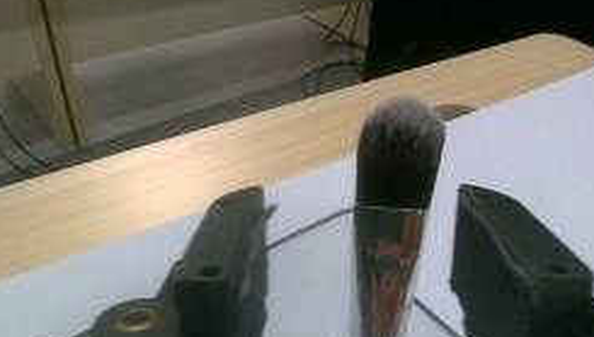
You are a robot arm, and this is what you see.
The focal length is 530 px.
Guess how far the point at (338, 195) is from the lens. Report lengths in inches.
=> 11.7 inches
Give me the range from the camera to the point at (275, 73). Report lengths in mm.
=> 1902 millimeters
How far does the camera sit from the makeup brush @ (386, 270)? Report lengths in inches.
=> 4.2 inches
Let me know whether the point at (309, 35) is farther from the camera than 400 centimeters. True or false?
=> false
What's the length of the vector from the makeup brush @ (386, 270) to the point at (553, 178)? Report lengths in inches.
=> 10.3 inches
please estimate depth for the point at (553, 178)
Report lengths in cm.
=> 32.5 centimeters
